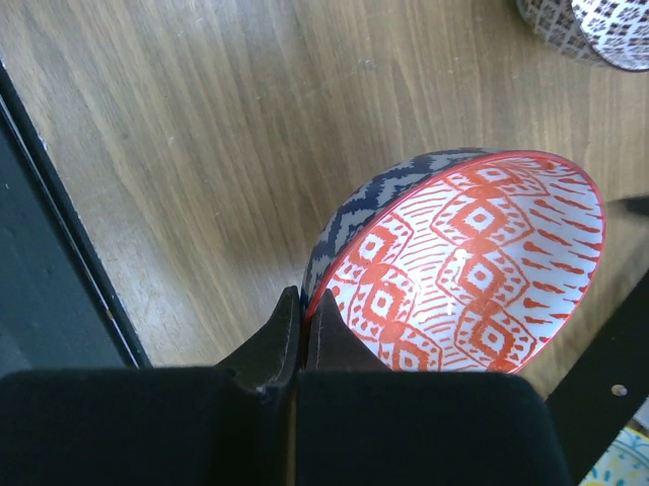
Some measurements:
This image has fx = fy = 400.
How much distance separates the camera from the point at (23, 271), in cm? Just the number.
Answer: 19
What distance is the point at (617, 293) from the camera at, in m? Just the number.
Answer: 0.34
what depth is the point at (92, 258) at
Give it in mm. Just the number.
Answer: 195
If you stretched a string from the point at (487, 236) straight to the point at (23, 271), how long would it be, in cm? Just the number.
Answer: 21
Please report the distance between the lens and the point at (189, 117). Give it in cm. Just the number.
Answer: 19
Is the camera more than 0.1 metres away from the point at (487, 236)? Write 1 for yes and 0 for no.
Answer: 1
